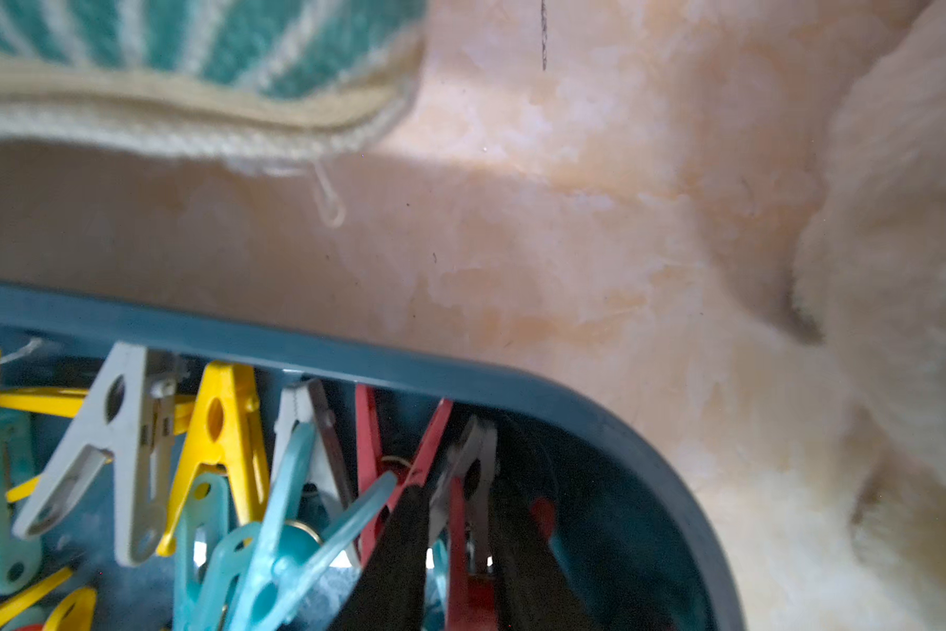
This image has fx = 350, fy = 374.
1. Is the red clothespin near (373, 465) to the gripper's left or to its right?
Left.
2. Is the teal clothespin near (292, 557) to the gripper's left or to its right?
Left.
